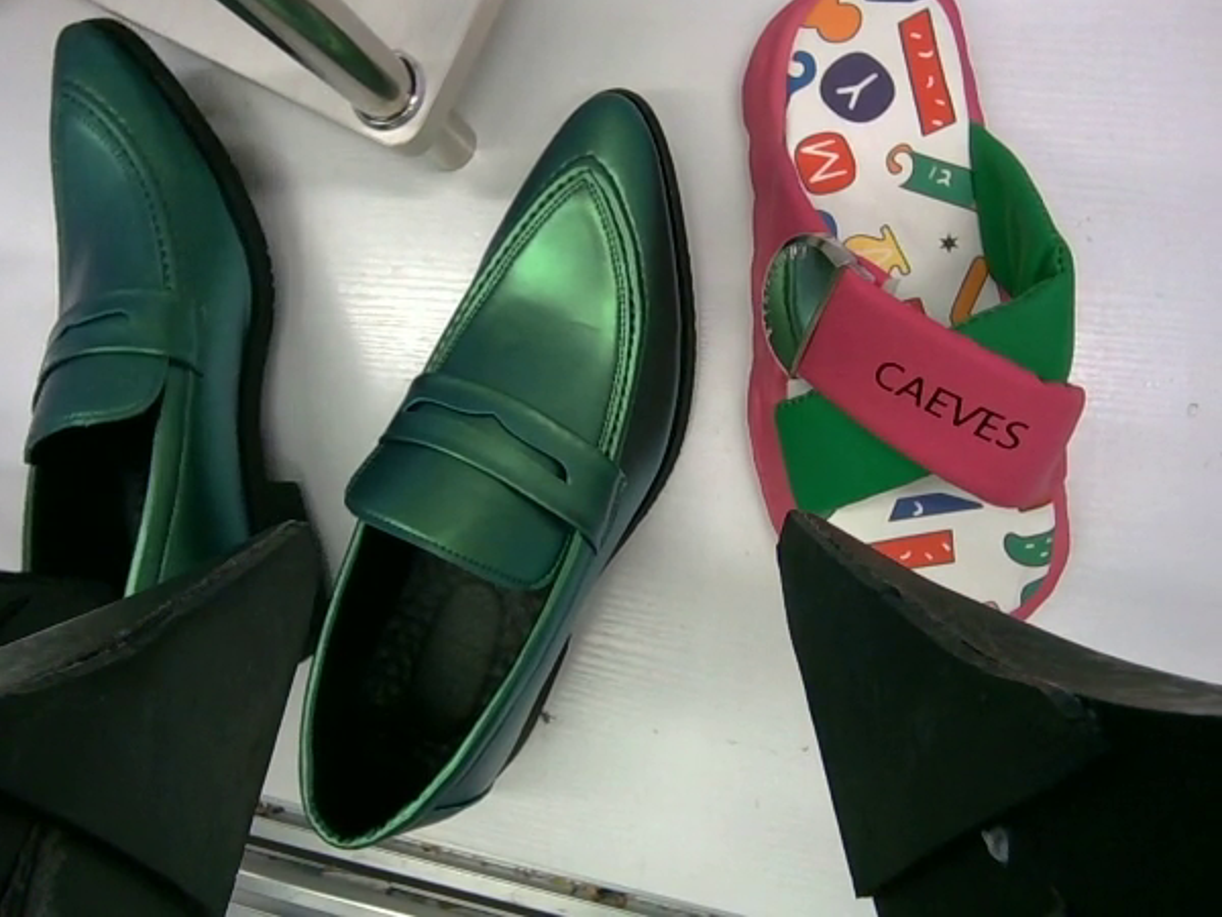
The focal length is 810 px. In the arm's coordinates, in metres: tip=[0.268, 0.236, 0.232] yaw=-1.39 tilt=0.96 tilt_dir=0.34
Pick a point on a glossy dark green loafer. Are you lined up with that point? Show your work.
Glossy dark green loafer: at (526, 453)
Going straight down, the gripper lands at: (672, 506)
Offset right in the picture ≈ -0.043 m
Offset up in the picture ≈ 0.021 m
Picture right, in the arm's axes = (cos(yaw), sin(yaw)) = (cos(-1.39), sin(-1.39)) = (0.180, -0.984)
Picture up, in the arm's axes = (-sin(yaw), cos(yaw)) = (0.984, 0.180)
Move = offset right · picture right + offset up · picture up = -0.043 · (0.180, -0.984) + 0.021 · (0.984, 0.180) = (0.013, 0.046) m
Target = tip + move = (0.268, 0.236) + (0.013, 0.046) = (0.281, 0.282) m
Length of the move = √(0.013² + 0.046²) = 0.048 m
Lined up (within 0.02 m)? 0.048 ≥ 0.02, so no
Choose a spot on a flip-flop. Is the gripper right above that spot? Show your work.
Flip-flop: at (911, 406)
Going straight down, the gripper lands at: (672, 506)
Offset right in the picture ≈ 0.084 m
Offset up in the picture ≈ 0.032 m
Picture right, in the arm's axes = (cos(yaw), sin(yaw)) = (cos(-1.39), sin(-1.39)) = (0.180, -0.984)
Picture up, in the arm's axes = (-sin(yaw), cos(yaw)) = (0.984, 0.180)
Move = offset right · picture right + offset up · picture up = 0.084 · (0.180, -0.984) + 0.032 · (0.984, 0.180) = (0.047, -0.077) m
Target = tip + move = (0.268, 0.236) + (0.047, -0.077) = (0.315, 0.159) m
Length of the move = √(0.047² + (-0.077)²) = 0.090 m
Lined up (within 0.02 m)? 0.090 ≥ 0.02, so no
